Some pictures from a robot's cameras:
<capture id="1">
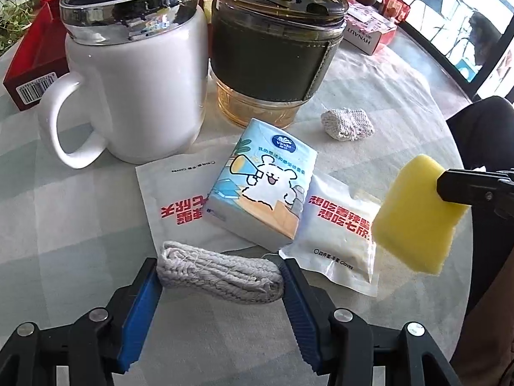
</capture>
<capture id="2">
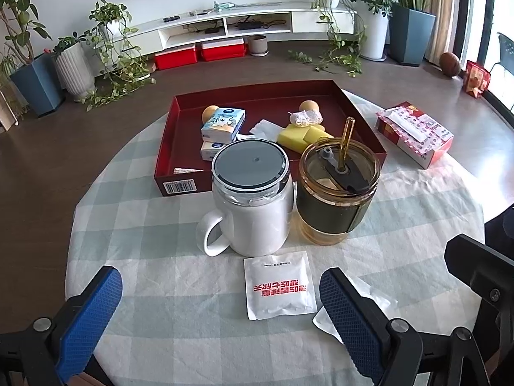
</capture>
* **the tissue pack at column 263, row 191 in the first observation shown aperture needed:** 5 cm.
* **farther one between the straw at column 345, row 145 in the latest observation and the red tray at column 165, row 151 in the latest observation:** The red tray.
